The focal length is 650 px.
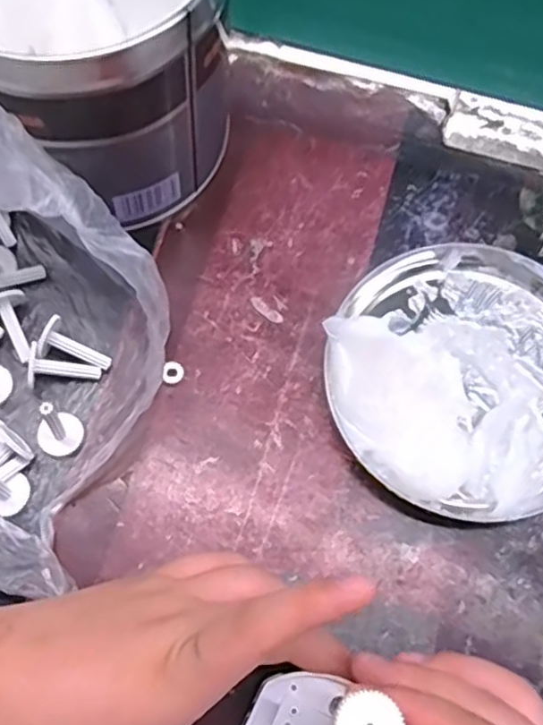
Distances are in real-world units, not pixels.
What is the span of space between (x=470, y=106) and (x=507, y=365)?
0.489 feet

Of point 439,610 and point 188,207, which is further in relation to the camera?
point 188,207

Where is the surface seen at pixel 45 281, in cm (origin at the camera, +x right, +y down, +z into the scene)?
(-10.9, -3.8, 31.3)

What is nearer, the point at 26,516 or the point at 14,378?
the point at 26,516

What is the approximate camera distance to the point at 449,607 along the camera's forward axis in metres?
0.27

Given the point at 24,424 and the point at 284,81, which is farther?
the point at 284,81

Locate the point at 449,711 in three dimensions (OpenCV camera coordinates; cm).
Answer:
(5.5, 10.9, 19.6)

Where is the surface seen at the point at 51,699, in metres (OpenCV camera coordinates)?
(-0.069, 0.105, 0.187)

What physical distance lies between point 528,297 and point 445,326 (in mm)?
44

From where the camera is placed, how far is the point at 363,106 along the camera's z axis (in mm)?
372

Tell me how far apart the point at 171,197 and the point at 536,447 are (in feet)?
0.67

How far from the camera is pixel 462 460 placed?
0.29 meters

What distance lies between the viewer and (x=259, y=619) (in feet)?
0.62

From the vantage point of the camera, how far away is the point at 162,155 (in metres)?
0.30

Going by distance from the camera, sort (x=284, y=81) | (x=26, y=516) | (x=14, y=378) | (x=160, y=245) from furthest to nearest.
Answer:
(x=284, y=81)
(x=160, y=245)
(x=14, y=378)
(x=26, y=516)

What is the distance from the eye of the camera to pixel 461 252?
330 mm

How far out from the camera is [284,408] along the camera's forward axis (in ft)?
0.98

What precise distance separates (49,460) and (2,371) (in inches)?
1.95

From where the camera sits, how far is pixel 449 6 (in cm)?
86.6

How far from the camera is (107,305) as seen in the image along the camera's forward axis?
12.15 inches

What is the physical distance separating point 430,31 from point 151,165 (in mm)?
710

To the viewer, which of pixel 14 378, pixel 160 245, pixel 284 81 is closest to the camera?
pixel 14 378

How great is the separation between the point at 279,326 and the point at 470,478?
11.0cm
